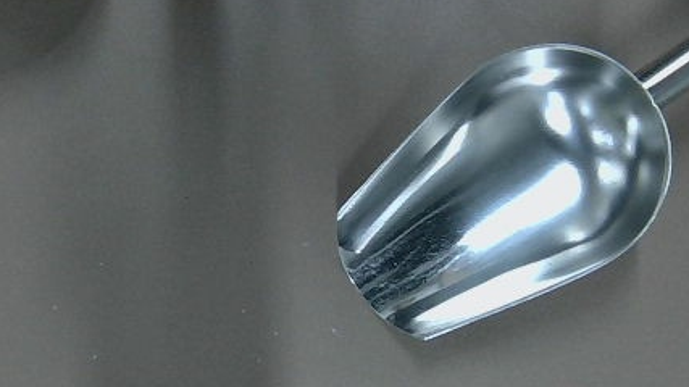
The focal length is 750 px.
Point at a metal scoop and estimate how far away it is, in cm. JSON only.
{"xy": [510, 192], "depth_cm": 31.8}
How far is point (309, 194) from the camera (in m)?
0.347
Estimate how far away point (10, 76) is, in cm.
35.4
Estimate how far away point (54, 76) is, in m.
0.353
